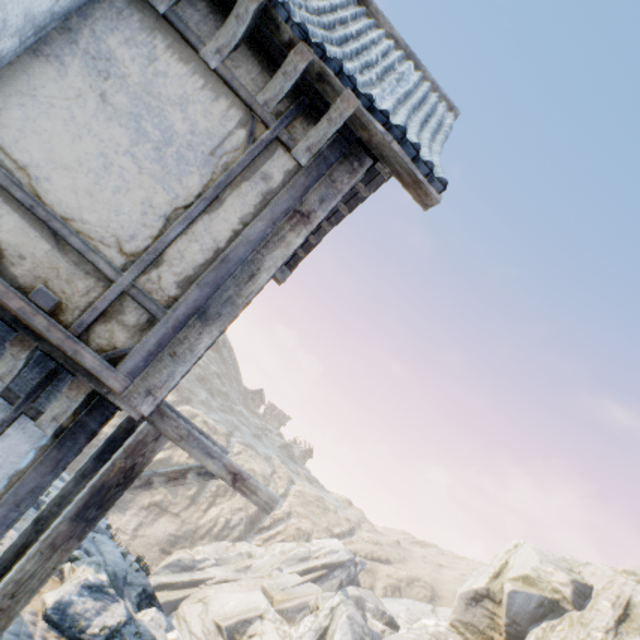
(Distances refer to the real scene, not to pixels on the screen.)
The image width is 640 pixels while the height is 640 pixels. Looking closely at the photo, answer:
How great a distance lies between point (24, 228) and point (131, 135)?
1.04 metres

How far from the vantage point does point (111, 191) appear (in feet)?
12.1

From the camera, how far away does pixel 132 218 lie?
3716mm

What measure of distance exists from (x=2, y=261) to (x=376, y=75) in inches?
166

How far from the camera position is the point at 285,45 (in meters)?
4.07

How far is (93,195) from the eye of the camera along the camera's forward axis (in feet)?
11.9

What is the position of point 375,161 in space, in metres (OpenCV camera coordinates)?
(0.51, -1.44, 4.54)

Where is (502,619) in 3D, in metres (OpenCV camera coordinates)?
(11.98, 19.72, 29.90)

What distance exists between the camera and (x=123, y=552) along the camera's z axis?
484 inches

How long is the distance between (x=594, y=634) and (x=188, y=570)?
2851 cm

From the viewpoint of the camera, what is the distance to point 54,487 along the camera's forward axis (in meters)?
13.3

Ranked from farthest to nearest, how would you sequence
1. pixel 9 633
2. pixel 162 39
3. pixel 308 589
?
1. pixel 308 589
2. pixel 9 633
3. pixel 162 39

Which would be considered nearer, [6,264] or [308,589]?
[6,264]

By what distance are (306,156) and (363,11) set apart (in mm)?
3715

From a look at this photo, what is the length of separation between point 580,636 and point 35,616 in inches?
1146

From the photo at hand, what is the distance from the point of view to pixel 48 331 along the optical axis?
3.39 metres

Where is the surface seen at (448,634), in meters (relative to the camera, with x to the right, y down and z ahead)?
(9.06, 22.22, 32.04)

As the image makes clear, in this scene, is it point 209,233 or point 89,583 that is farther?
point 89,583

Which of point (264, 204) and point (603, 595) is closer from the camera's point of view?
point (264, 204)

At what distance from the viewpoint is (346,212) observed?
8128 mm

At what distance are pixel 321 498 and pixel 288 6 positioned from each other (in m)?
70.5

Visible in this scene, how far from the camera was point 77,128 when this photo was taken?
11.9ft

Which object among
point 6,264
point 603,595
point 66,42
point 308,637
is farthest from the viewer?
point 308,637
